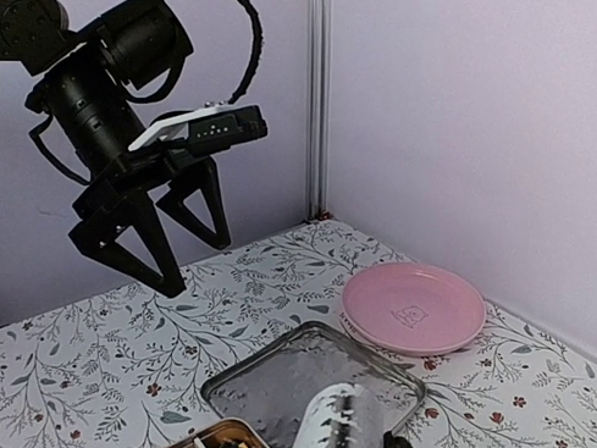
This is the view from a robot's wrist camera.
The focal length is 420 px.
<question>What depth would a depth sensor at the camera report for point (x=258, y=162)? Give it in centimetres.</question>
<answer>76.9 cm</answer>
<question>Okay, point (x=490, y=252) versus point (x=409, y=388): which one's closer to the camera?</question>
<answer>point (x=409, y=388)</answer>
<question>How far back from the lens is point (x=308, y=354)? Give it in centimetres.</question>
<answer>47.9 cm</answer>
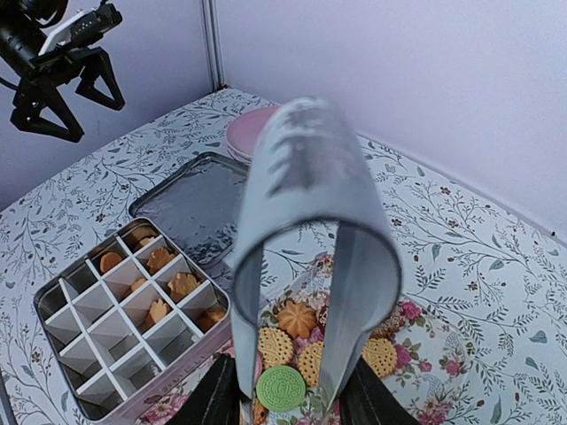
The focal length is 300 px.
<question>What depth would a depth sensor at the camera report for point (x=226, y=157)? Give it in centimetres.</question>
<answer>51.3 cm</answer>
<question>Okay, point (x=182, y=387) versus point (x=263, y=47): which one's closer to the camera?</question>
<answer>point (x=182, y=387)</answer>
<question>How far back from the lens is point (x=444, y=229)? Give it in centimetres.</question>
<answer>38.7 cm</answer>
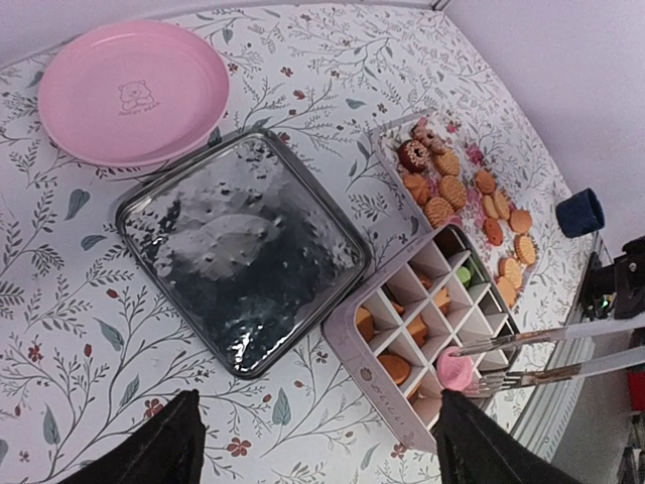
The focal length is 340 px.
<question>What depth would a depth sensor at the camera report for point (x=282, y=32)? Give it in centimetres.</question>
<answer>42.6 cm</answer>
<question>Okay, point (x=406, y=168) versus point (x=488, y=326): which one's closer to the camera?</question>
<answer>point (x=488, y=326)</answer>
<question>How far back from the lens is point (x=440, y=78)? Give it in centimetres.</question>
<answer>56.6 cm</answer>
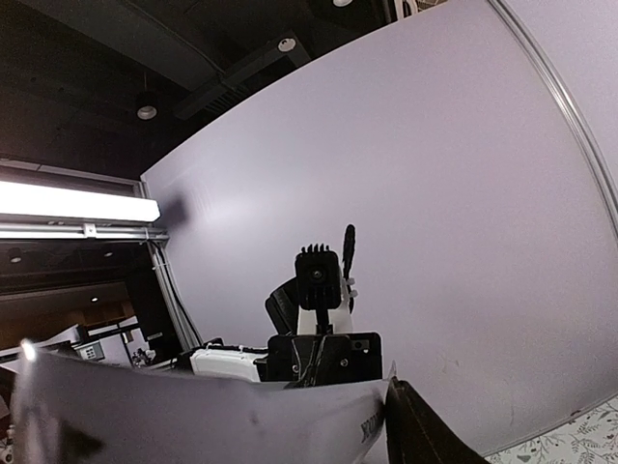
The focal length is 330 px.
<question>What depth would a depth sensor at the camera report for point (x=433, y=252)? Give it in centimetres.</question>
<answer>61.2 cm</answer>
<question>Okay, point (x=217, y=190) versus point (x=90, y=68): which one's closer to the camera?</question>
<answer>point (x=217, y=190)</answer>
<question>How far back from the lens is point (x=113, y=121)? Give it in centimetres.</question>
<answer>250.9 cm</answer>
